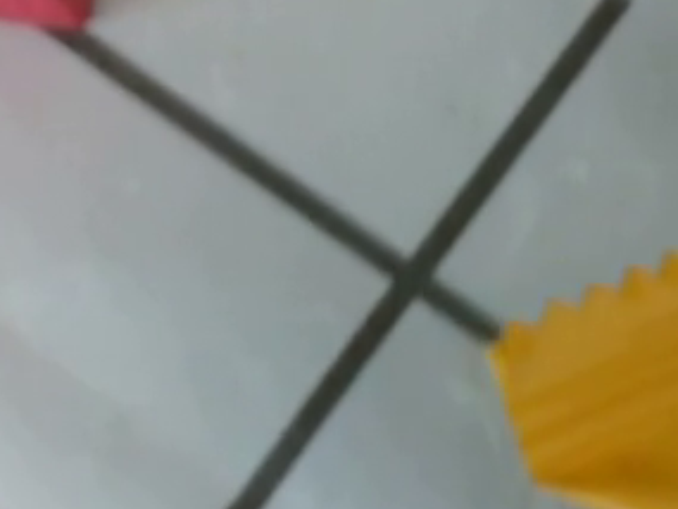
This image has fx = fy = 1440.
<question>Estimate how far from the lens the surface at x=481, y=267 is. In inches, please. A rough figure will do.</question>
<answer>5 inches</answer>
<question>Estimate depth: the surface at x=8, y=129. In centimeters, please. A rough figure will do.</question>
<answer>14 centimeters</answer>
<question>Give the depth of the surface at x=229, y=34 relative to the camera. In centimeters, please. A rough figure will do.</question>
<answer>14 centimeters</answer>
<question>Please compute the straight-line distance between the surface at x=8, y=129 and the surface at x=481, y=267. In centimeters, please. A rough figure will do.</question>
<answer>5 centimeters</answer>
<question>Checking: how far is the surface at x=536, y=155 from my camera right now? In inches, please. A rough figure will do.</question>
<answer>5 inches</answer>
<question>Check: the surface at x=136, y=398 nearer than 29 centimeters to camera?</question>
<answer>yes</answer>
